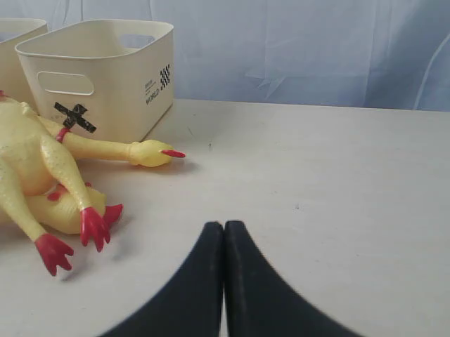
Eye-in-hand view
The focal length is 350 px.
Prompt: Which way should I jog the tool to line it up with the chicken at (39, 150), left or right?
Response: left

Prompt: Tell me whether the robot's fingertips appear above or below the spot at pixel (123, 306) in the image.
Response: above

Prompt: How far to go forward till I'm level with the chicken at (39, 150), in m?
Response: about 0.245 metres

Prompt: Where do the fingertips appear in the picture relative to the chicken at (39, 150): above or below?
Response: below

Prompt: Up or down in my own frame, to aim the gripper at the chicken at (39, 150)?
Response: down

